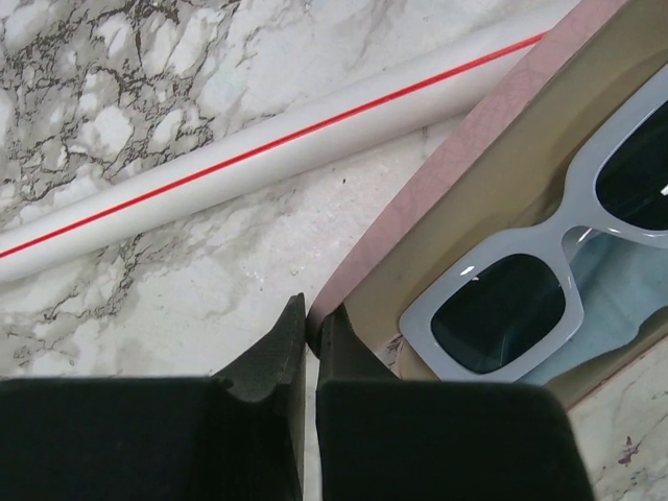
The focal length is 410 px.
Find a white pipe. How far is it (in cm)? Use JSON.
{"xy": [439, 86], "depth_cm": 14.4}
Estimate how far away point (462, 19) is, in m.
0.163
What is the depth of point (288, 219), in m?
0.196
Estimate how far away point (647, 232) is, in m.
0.129
